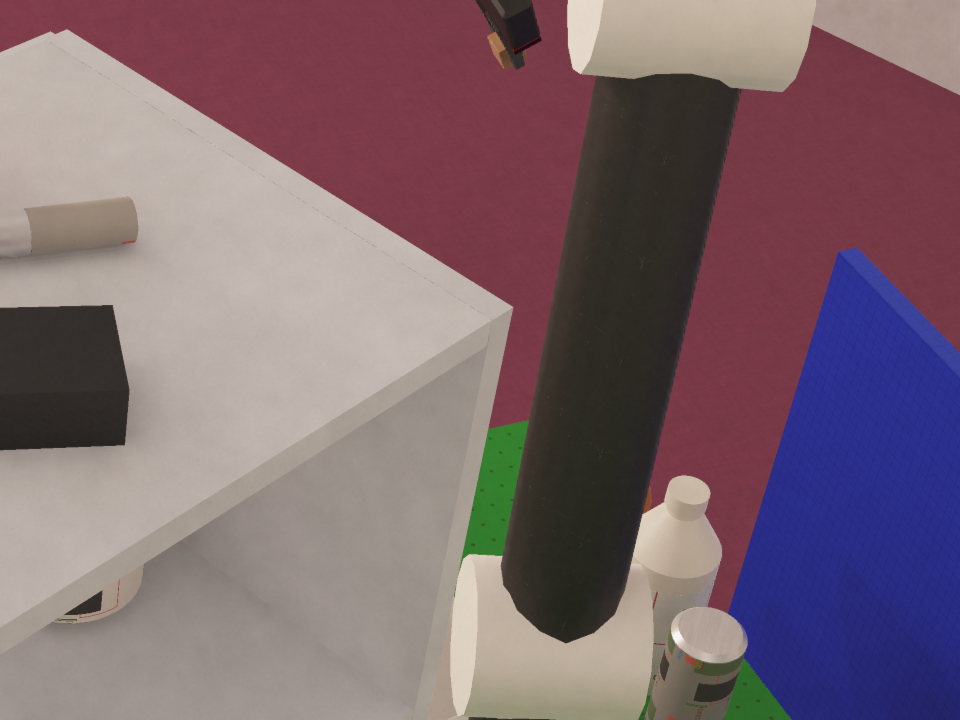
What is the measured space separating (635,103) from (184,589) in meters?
0.376

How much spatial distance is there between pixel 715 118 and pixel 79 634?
45.7 cm

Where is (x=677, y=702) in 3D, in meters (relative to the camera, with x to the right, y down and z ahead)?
(0.135, 0.234, 1.643)

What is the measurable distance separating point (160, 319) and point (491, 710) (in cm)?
66.2

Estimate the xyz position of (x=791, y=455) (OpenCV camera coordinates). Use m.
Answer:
(0.282, 0.087, 2.184)

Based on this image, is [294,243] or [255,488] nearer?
[255,488]

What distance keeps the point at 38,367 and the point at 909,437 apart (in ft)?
4.231

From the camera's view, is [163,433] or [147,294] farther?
[147,294]

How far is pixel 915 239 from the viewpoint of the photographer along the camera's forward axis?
146.11 inches

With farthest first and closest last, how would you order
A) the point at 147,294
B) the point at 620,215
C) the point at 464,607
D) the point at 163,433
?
the point at 464,607
the point at 620,215
the point at 147,294
the point at 163,433

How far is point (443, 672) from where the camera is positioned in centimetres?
174.9

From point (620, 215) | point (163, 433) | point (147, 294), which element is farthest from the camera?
point (620, 215)

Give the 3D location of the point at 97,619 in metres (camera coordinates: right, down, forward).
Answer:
(-0.174, 0.118, 1.098)

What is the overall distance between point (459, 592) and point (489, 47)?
8.136 ft

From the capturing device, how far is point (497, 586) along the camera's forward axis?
59.48 inches

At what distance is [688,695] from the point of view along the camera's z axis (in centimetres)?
163.6

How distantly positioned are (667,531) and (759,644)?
24.98 inches

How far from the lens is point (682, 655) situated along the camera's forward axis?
1.621m

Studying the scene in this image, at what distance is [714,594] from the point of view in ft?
9.879

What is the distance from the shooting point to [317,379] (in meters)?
0.902

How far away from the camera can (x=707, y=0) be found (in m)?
1.251

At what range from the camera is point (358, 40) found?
391.5 cm

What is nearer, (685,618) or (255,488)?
(255,488)
